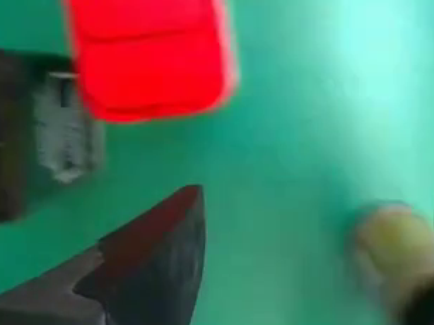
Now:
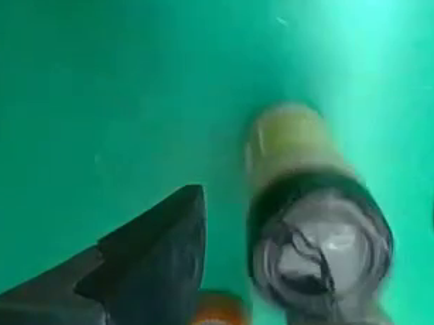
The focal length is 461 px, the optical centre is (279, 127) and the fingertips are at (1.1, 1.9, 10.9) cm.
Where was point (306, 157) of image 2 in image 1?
[431, 262]
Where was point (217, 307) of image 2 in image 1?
out of view
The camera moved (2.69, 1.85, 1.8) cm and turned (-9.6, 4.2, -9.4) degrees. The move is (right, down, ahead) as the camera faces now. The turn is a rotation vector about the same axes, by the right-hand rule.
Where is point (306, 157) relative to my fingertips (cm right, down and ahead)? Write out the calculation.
Same point in image 1: (431, 262)
Lens distortion: small
With the camera's turn undone = (431, 262) rotated by (9.6, -4.2, 9.4) degrees = (373, 199)
Parallax in x = 373 - 306 = 67 px
Pixels from centre = 373 - 279 = 94 px
Depth = (focal length × move right - pixels from centre × move ahead) / parallax = (461 × 2.69 - 94 × 1.8) / 67 = (1240.09 - 169.2) / 67 = 1070.89 / 67 = 16.0 cm
Right of the camera = (x - centre x) × depth / focal length = (306 - 279) × 16.0 / 461 = 0.9 cm
Down from the camera = (y - centre y) × depth / focal length = (157 - 127) × 16.0 / 461 = 1.0 cm
Offset = (right, down, depth) - fingertips = (0.9, 1.0, 16.0) - (1.1, 1.9, 10.9) = (-0.2, -0.9, 5.1) cm
If I closed now, would that point be between the fingertips? no
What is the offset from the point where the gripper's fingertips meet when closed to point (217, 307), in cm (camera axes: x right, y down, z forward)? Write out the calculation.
Same point in image 1: out of view, so can't triangulate
Depth ≈ 24.0 cm
Right of the camera = (x - centre x) × depth / focal length = (217 - 279) × 24.0 / 461 = -3.2 cm
Down from the camera = (y - centre y) × depth / focal length = (307 - 127) × 24.0 / 461 = 9.4 cm
Offset = (right, down, depth) - fingertips = (-3.2, 9.4, 24.0) - (1.1, 1.9, 10.9) = (-4.3, 7.5, 13.1) cm
If I closed now, would that point be between the fingertips? no
